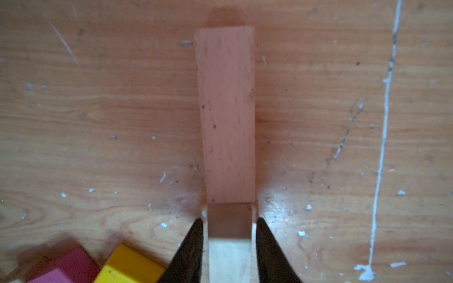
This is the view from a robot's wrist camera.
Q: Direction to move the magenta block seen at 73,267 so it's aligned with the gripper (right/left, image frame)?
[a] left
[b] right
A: b
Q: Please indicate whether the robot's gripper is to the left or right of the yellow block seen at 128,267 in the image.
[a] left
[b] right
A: b
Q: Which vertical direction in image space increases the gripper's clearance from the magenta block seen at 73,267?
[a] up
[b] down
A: a
